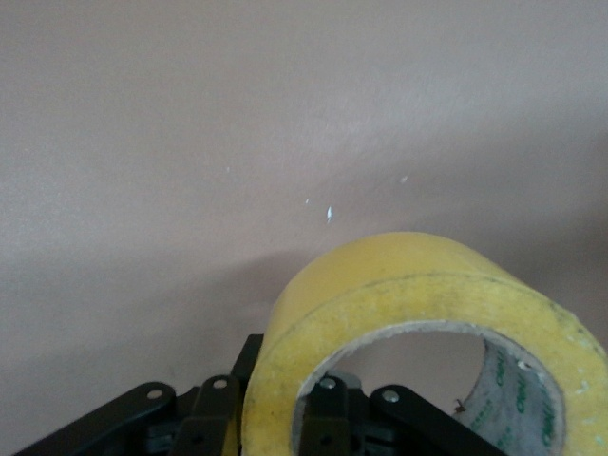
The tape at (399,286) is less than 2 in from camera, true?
No
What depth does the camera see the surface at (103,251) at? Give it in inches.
Looks like 8.7 in.
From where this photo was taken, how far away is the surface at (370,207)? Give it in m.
0.247 m or so.
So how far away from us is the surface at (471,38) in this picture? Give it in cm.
It's roughly 24.9 cm from the lens.
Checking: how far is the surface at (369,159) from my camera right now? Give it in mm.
Roughly 245 mm from the viewpoint.
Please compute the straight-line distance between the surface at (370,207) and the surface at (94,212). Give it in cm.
It's about 17.2 cm.
